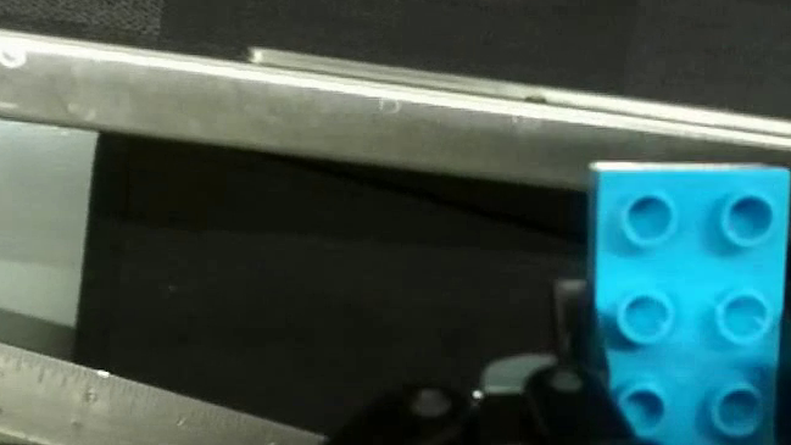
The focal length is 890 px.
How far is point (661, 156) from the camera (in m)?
0.212
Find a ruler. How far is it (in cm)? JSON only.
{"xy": [20, 384], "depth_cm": 26.5}
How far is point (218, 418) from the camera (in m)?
0.269
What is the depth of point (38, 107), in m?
0.192
